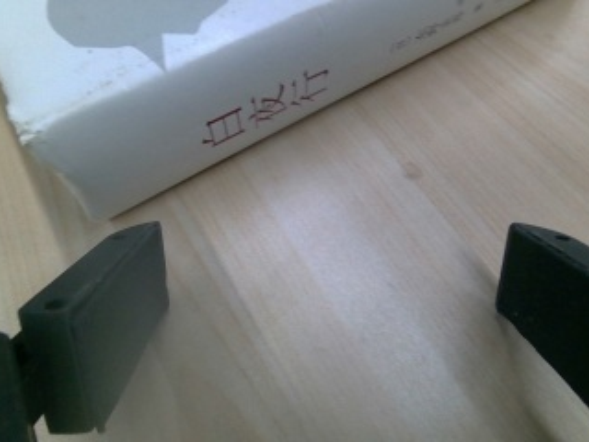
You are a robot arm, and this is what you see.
Find the depth of the spot at pixel column 332, row 216. Answer in centimetres. Number only.

11.3

If I drew a straight line from the spot at pixel column 144, row 240 to the spot at pixel column 335, row 325, how long would it be? Answer in centimetres. Number only.

5.0

I want to know how far the spot at pixel column 102, row 151 is from the spot at pixel column 431, row 361. Answer in centimetres. Number only.

9.0

camera to the spot at pixel column 431, row 361 distance pls
Answer in centimetres. Number only.

9.4

